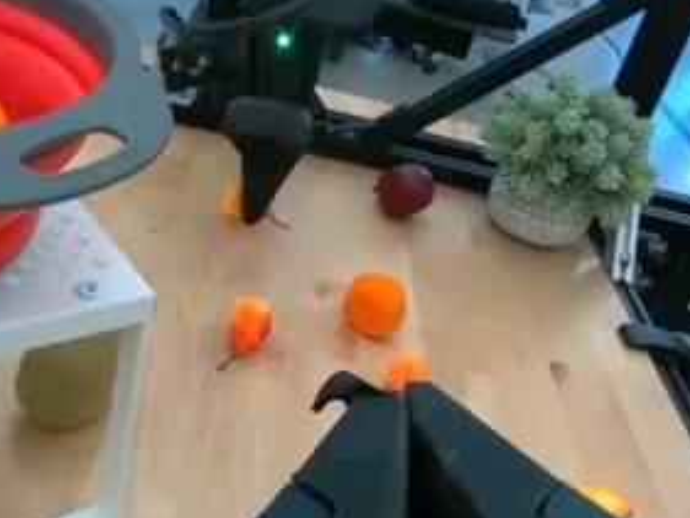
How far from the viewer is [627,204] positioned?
2.154 ft

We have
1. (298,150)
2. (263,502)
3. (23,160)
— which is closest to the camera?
(23,160)

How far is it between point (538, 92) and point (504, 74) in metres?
0.06

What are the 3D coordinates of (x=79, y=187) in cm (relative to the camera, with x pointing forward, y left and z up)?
(19.3, 6.5, 1.7)

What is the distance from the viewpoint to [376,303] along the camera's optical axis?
52.6 cm

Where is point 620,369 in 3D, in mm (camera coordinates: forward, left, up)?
(587, -201, -81)

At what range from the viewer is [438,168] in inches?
30.27

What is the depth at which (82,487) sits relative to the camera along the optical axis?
1.236 ft

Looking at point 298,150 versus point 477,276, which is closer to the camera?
point 298,150

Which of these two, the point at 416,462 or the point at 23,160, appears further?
the point at 23,160

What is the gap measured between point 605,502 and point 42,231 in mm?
318

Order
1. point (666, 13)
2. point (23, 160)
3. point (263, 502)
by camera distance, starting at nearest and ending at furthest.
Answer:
point (23, 160) → point (263, 502) → point (666, 13)

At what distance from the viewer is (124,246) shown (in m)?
0.55

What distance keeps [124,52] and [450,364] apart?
1.119 feet

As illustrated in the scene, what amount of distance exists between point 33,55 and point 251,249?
0.30 meters

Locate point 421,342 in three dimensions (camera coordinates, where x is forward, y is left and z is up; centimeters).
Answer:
(54.9, -5.2, -5.8)

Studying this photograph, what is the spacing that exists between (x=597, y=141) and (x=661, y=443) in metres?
0.24

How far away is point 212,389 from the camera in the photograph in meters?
0.46

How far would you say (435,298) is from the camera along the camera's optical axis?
603mm

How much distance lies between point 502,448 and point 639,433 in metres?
0.49

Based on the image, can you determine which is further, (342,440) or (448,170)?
(448,170)

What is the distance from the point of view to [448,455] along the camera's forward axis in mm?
82

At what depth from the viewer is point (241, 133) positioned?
1.823ft
